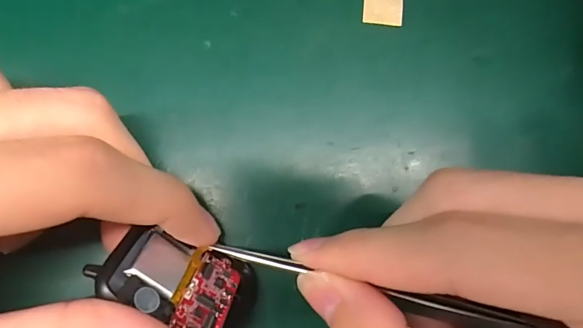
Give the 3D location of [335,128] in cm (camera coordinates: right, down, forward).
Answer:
(3.4, -2.8, 31.6)

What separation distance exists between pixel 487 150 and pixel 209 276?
18.2 centimetres

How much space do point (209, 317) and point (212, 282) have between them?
0.012 m

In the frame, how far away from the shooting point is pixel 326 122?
0.317 meters

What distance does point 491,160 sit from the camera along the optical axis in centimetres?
23.0

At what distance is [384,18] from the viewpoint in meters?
0.158

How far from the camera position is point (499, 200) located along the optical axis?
0.100 m

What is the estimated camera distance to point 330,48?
0.297m

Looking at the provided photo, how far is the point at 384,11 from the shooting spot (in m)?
0.157

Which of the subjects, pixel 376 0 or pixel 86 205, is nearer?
pixel 86 205

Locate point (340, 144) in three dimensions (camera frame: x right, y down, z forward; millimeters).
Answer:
(38, -15, 315)

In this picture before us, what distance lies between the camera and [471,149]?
243 mm

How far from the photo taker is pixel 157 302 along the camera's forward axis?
0.105 metres

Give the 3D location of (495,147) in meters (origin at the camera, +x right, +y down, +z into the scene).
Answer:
(0.116, -0.009, 0.228)

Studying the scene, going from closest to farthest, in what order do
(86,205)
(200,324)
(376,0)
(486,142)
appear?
(86,205) → (200,324) → (376,0) → (486,142)

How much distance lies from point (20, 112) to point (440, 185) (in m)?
0.109

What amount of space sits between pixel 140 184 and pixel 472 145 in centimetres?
20.8

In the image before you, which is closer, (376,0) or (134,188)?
(134,188)

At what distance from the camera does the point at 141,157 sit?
0.120 m

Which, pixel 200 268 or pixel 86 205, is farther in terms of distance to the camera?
pixel 200 268

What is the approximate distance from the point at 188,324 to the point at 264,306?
0.034 metres

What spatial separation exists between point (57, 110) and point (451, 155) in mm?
226

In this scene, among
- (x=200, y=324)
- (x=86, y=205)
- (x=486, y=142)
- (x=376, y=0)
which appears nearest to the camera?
(x=86, y=205)
